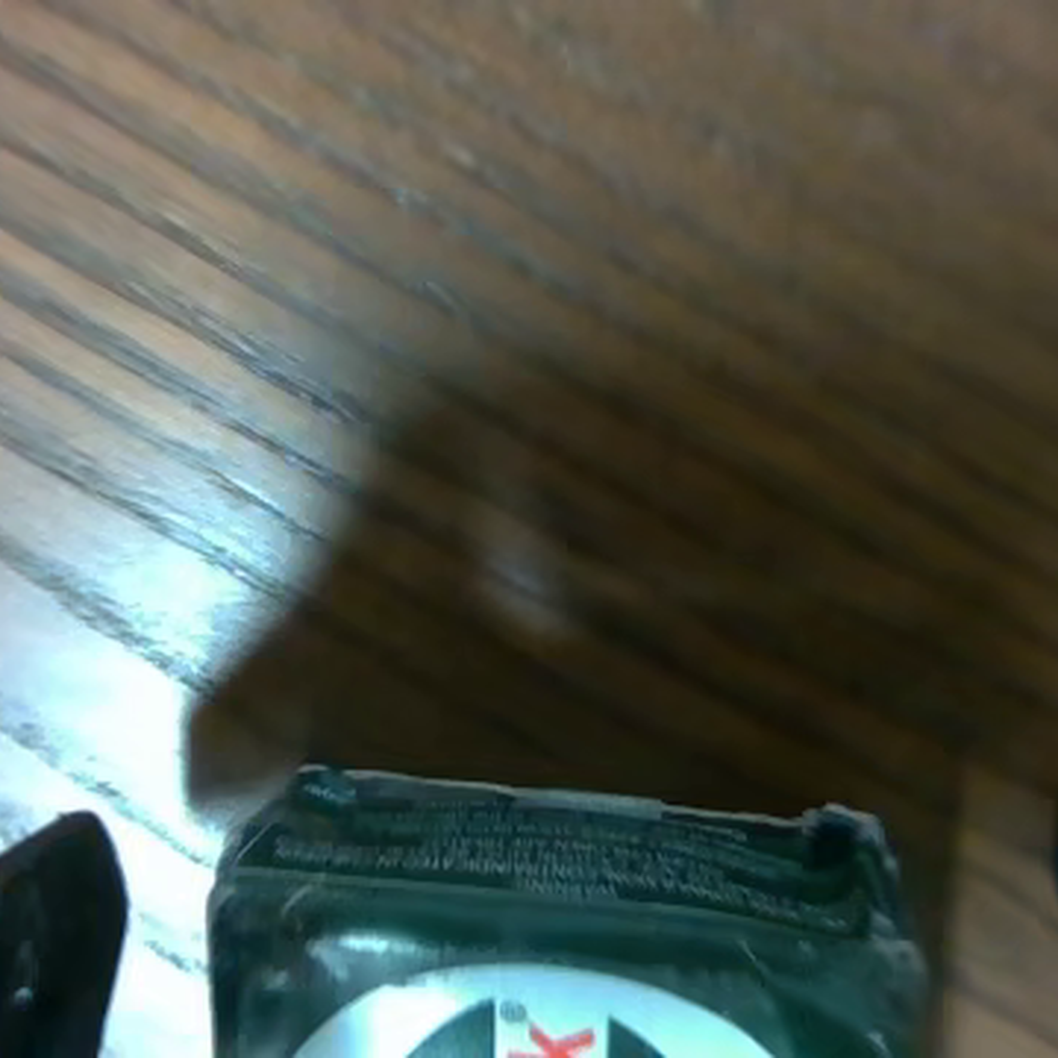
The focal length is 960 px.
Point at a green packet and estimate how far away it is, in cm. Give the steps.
Position in the image: (459, 921)
Opposite edges: (210, 912), (900, 912)
Size in pixels = 900 - 210 = 690 px
True size ~ 6.1 cm
Distance = focal length * true size / size in pixels = 960 * 6.1 / 690 = 8.5 cm
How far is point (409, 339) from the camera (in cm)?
9.3
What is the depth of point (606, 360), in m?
0.09
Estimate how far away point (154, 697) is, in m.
0.10
